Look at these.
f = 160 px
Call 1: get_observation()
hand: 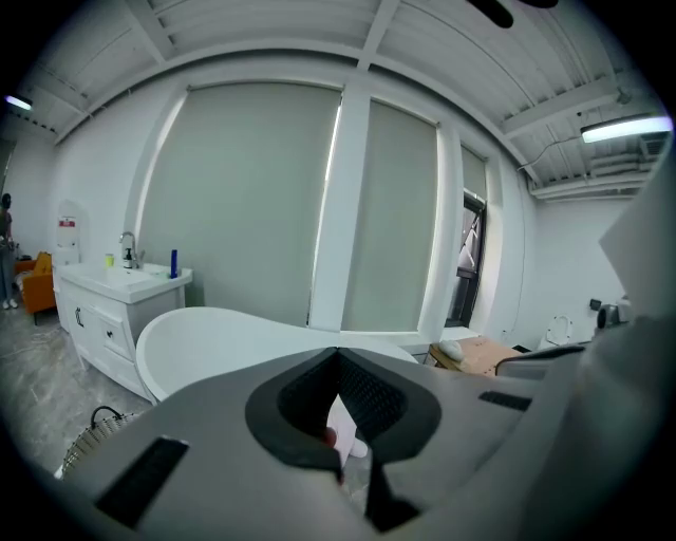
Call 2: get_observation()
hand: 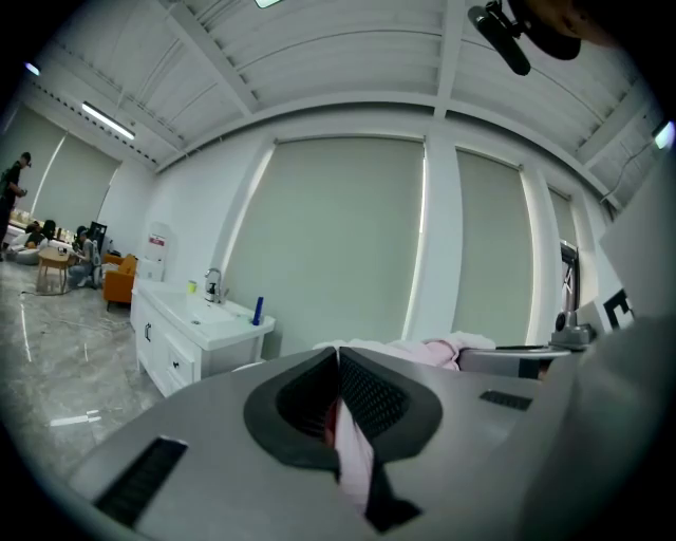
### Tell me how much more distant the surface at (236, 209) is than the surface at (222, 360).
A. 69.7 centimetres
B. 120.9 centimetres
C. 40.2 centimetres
A

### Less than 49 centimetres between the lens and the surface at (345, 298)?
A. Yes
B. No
B

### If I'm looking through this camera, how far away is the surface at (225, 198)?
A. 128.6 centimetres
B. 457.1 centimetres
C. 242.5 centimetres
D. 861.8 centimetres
A

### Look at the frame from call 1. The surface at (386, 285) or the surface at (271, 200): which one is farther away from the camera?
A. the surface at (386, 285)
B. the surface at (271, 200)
A

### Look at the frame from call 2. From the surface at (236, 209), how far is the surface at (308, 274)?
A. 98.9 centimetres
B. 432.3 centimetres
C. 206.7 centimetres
A

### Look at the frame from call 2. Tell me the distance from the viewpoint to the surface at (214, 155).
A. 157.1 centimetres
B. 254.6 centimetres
A

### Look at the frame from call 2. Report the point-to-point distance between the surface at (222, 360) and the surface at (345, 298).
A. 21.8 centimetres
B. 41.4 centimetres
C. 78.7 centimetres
C

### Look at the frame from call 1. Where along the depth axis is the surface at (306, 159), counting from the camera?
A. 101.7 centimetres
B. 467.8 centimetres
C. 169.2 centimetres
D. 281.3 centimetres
A

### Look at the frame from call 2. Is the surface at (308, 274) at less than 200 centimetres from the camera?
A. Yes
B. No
A

